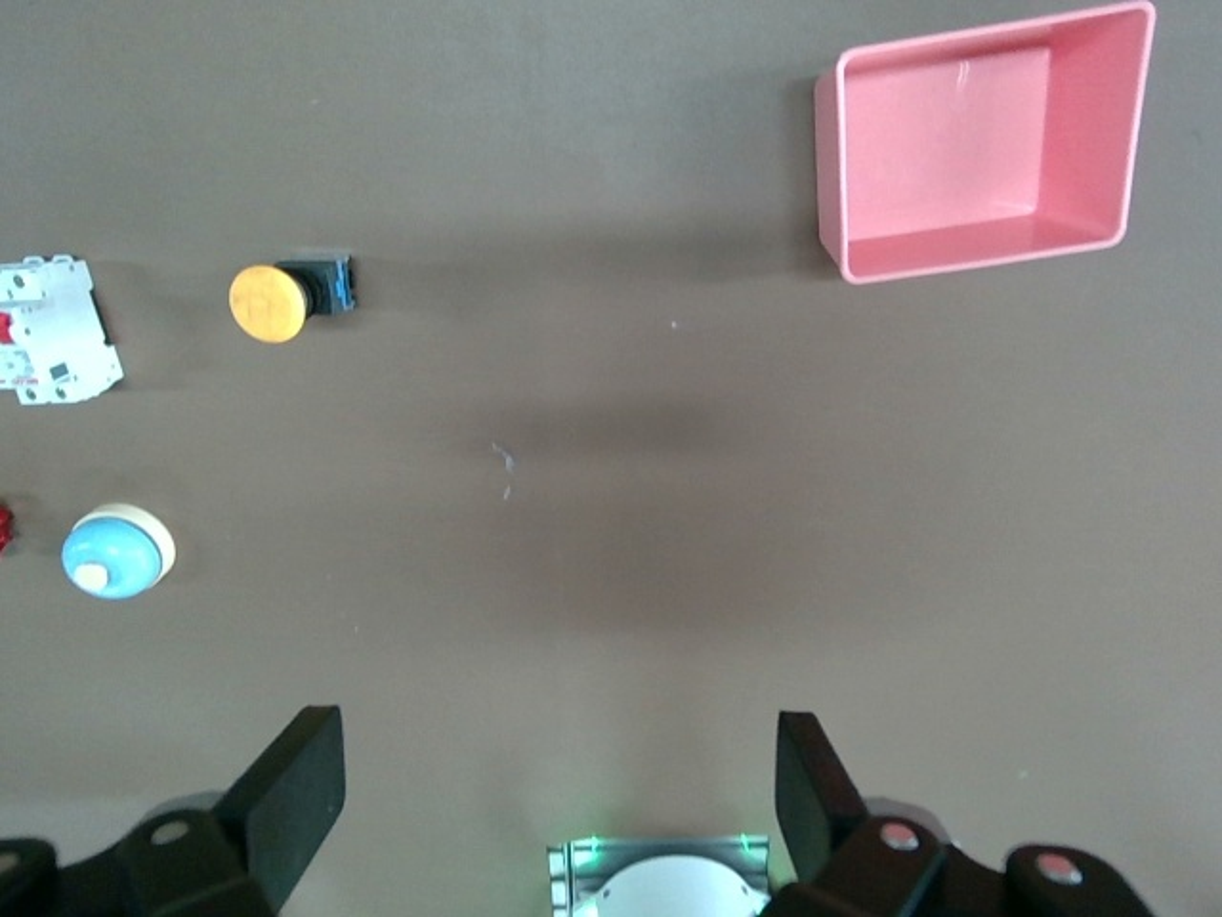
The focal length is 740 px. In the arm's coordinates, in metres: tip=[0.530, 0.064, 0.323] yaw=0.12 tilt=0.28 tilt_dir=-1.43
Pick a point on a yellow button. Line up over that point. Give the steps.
Yellow button: pixel (270, 304)
Spot straight below the gripper: (588, 355)
Offset right in the image ≈ -0.159 m
Offset up in the image ≈ 0.049 m
Image right, in the arm's axes = (cos(yaw), sin(yaw)) = (cos(0.12), sin(0.12)) = (0.993, 0.120)
Image up, in the arm's axes = (-sin(yaw), cos(yaw)) = (-0.120, 0.993)
Move = offset right × image right + offset up × image up = -0.159 × (0.993, 0.120) + 0.049 × (-0.120, 0.993) = (-0.164, 0.030) m
Target = tip + move = (0.530, 0.064) + (-0.164, 0.030) = (0.366, 0.094) m
Distance to move = √((-0.164)² + 0.030²) = 0.167 m
Lined up before the move (within 0.02 m)? 0.167 ≥ 0.02, so no
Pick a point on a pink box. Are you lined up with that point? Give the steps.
Pink box: pixel (978, 148)
Spot straight below the gripper: (588, 355)
Offset right in the image ≈ 0.225 m
Offset up in the image ≈ 0.120 m
Image right, in the arm's axes = (cos(yaw), sin(yaw)) = (cos(0.12), sin(0.12)) = (0.993, 0.120)
Image up, in the arm's axes = (-sin(yaw), cos(yaw)) = (-0.120, 0.993)
Move = offset right × image right + offset up × image up = 0.225 × (0.993, 0.120) + 0.120 × (-0.120, 0.993) = (0.209, 0.146) m
Target = tip + move = (0.530, 0.064) + (0.209, 0.146) = (0.739, 0.210) m
Distance to move = √(0.209² + 0.146²) = 0.255 m
Lined up (within 0.02 m)? 0.255 ≥ 0.02, so no
